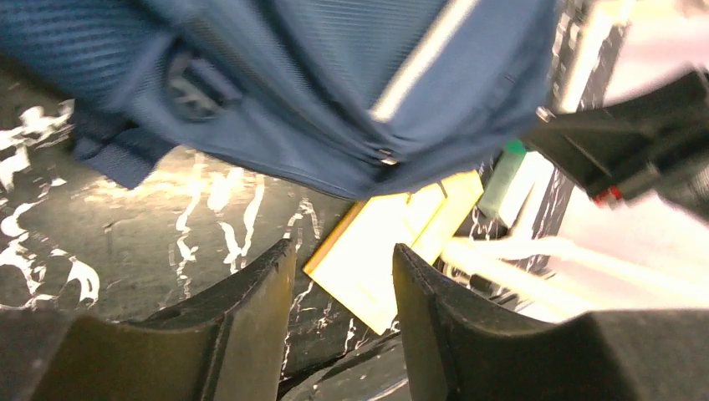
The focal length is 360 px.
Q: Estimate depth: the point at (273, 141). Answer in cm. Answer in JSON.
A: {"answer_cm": 19.6}
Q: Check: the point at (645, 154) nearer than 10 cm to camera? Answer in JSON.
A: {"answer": false}
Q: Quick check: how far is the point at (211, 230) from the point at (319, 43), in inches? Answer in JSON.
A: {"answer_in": 5.7}
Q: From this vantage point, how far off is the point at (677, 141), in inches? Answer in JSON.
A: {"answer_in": 10.0}
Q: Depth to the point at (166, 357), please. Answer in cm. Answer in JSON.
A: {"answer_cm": 4.9}
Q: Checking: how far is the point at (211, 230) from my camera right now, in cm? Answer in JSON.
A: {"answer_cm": 24.3}
